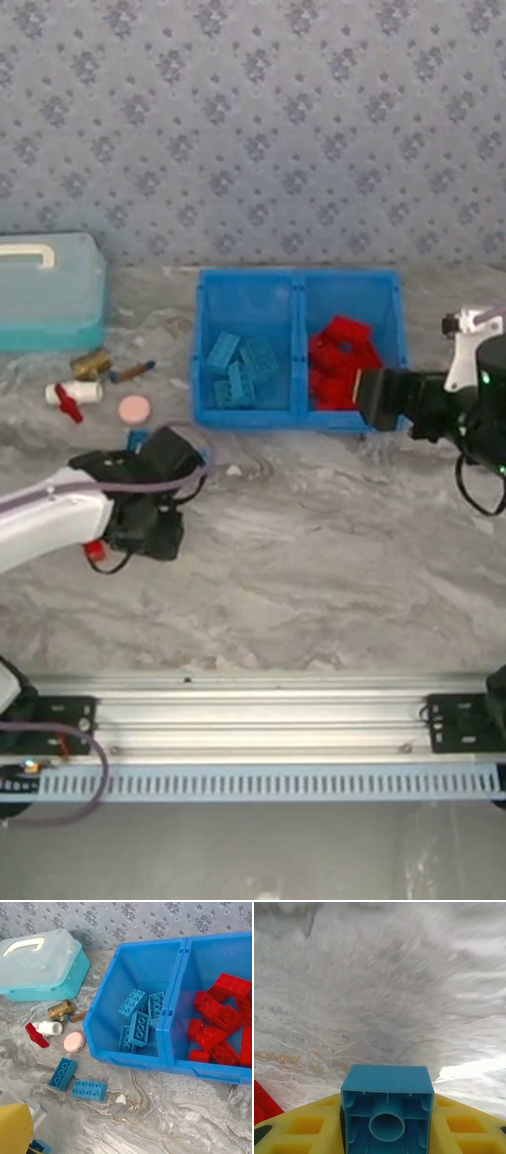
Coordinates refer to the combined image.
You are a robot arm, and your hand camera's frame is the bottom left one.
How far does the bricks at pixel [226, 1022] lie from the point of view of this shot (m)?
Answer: 0.407 m
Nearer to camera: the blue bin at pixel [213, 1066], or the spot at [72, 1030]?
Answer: the blue bin at pixel [213, 1066]
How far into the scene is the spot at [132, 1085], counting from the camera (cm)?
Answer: 46.3 cm
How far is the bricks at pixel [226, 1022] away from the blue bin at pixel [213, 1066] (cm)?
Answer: 9.3 cm
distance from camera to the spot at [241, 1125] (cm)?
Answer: 35.3 cm
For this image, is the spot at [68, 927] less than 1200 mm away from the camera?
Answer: yes
